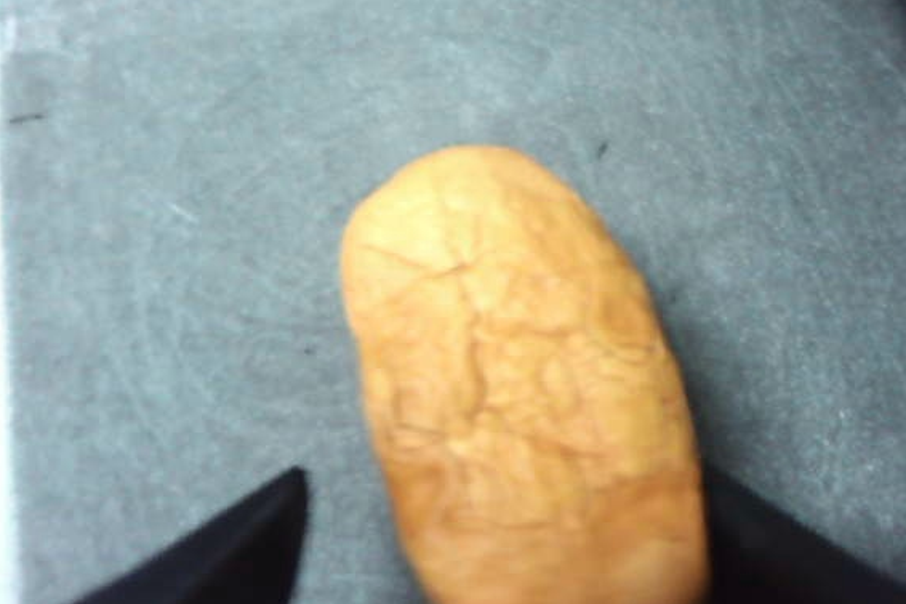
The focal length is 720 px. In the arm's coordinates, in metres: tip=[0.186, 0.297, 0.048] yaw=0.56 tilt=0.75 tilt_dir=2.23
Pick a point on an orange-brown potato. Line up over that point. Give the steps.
Orange-brown potato: at (524, 414)
Where the gripper would land: (502, 488)
Gap right in the picture ≈ 0.005 m
Gap up in the picture ≈ 0.008 m
Picture right, in the arm's axes = (cos(yaw), sin(yaw)) = (cos(0.56), sin(0.56)) = (0.847, 0.531)
Picture up, in the arm's axes = (-sin(yaw), cos(yaw)) = (-0.531, 0.847)
Move = gap right * picture right + gap up * picture up = 0.005 * (0.847, 0.531) + 0.008 * (-0.531, 0.847) = (0.000, 0.009) m
New position = tip + move = (0.186, 0.297) + (0.000, 0.009) = (0.186, 0.306) m
Distance to move = sqrt(0.000^2 + 0.009^2) = 0.009 m
Lined up already (within 0.02 m)? 0.009 < 0.02, so yes
